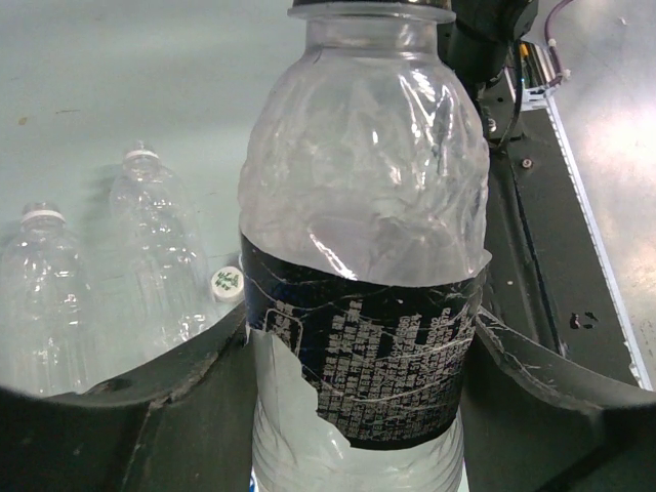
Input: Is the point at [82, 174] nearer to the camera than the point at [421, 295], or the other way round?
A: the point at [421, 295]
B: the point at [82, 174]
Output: A
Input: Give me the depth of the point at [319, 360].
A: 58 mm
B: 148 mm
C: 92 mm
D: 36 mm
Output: C
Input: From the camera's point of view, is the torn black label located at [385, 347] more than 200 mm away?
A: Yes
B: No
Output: B
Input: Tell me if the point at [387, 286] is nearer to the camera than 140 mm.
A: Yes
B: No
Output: A
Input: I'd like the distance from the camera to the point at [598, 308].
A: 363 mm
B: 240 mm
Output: A
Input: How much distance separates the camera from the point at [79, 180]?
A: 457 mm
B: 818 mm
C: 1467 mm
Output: A
